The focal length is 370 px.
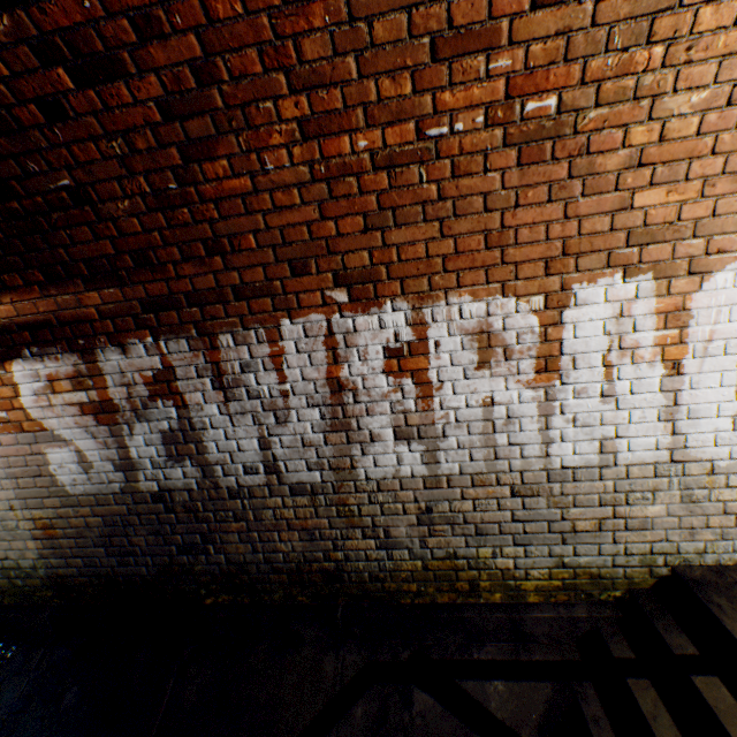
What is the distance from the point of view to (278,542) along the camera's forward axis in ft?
8.96

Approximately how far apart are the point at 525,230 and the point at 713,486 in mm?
1941

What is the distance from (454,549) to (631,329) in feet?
5.86

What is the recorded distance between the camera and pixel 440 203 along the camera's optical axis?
1.91m

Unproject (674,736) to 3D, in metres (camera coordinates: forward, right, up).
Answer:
(1.82, 1.51, -1.82)

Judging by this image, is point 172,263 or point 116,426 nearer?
point 172,263

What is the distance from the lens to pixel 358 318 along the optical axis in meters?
2.21

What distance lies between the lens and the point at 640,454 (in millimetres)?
2242

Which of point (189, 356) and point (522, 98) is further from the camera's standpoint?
point (189, 356)

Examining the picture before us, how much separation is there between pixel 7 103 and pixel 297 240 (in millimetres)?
1416

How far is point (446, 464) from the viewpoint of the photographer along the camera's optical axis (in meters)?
2.41

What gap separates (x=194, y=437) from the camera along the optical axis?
2590 millimetres

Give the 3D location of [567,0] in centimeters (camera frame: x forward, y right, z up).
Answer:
(141, 76, 141)

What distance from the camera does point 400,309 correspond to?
7.09ft

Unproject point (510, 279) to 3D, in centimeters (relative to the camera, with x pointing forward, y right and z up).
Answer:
(204, 79, 49)

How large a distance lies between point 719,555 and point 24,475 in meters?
4.94

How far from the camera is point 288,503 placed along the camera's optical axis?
2.64m

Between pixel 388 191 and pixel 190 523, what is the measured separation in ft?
8.82

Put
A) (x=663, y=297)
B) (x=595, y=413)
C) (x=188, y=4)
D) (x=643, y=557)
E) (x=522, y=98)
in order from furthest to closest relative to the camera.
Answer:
1. (x=643, y=557)
2. (x=595, y=413)
3. (x=663, y=297)
4. (x=522, y=98)
5. (x=188, y=4)

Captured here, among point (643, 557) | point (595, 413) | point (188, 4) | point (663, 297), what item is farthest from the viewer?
point (643, 557)

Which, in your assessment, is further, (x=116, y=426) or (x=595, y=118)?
(x=116, y=426)

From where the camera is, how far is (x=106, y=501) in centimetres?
283

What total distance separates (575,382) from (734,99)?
1.42 metres
